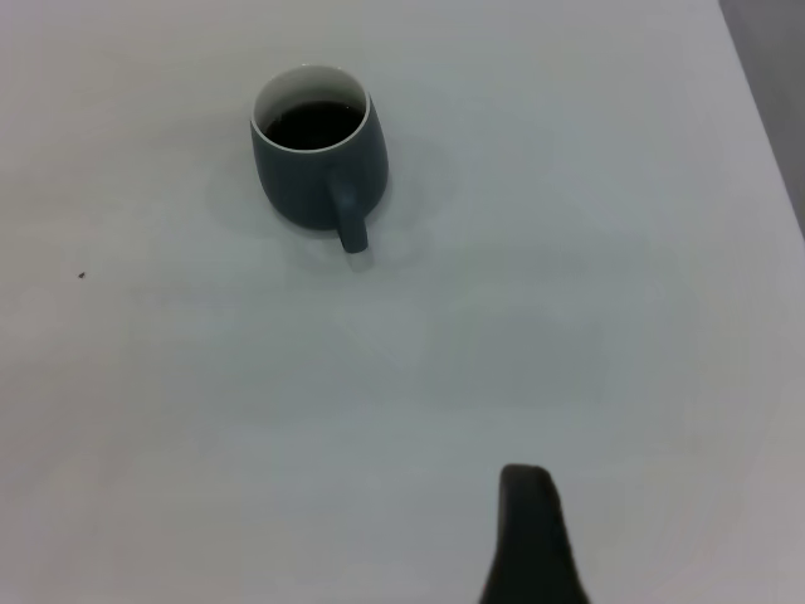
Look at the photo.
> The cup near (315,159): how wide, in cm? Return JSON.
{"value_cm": 9.5}
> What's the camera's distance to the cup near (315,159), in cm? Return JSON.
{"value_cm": 50.9}
